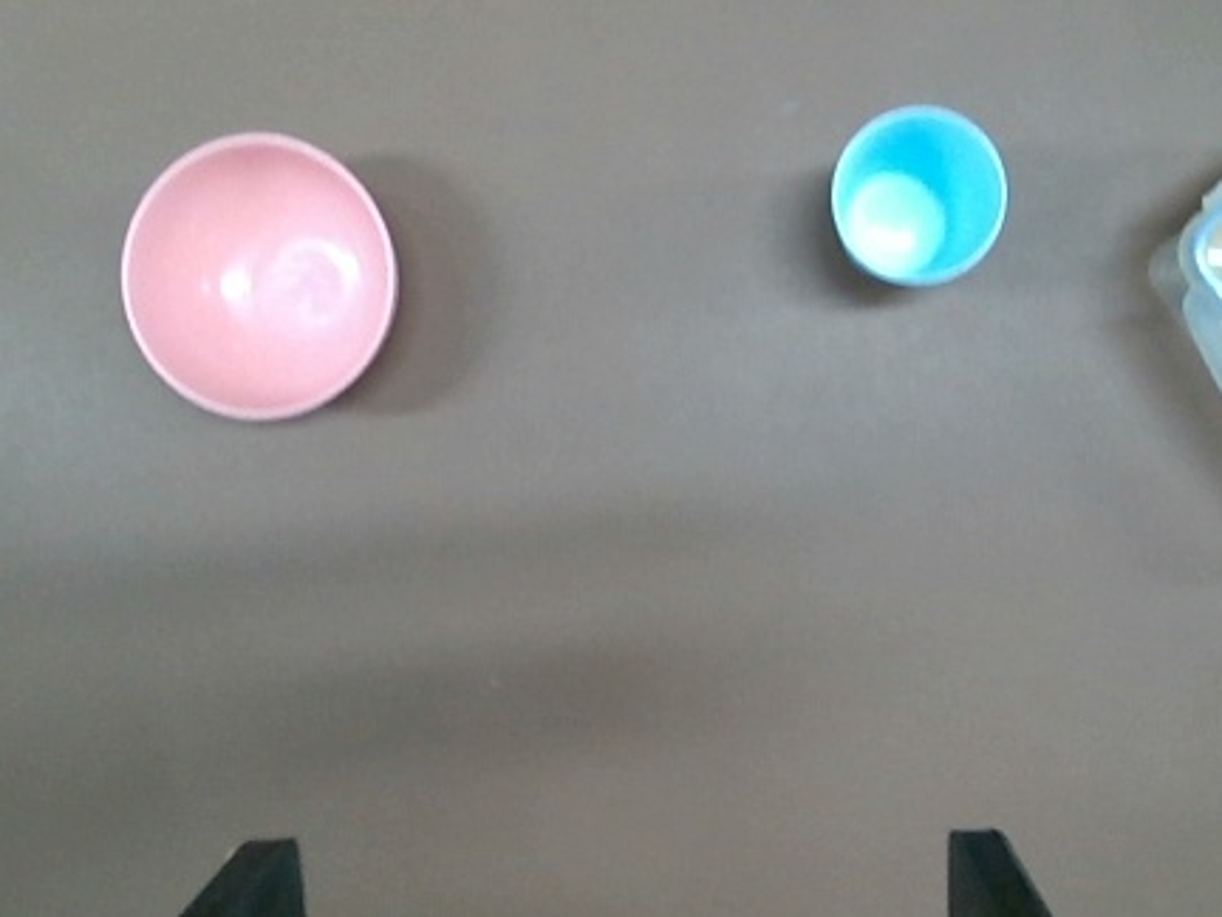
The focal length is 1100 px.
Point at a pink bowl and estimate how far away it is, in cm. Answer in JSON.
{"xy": [258, 253], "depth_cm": 55.8}
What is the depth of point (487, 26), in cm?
56.5
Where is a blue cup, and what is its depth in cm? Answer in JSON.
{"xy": [917, 176], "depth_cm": 55.1}
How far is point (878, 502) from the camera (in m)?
0.566
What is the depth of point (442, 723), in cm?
58.0
